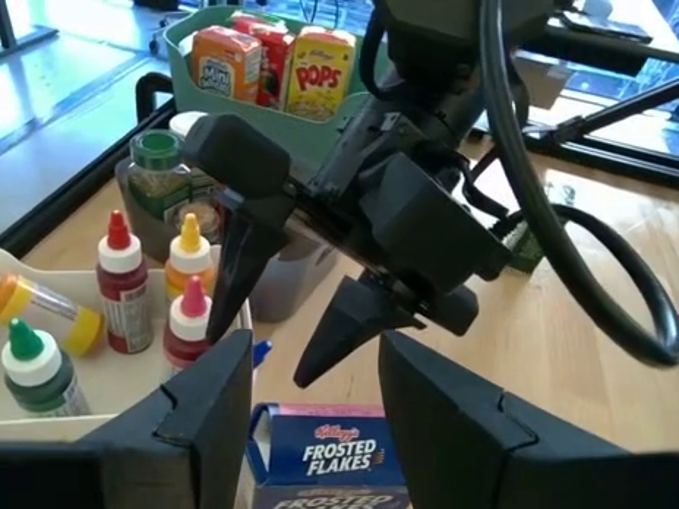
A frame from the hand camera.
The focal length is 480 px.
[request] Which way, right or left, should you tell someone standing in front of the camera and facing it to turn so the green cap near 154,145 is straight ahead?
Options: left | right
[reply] right
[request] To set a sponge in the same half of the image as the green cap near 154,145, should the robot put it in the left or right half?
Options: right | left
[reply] left
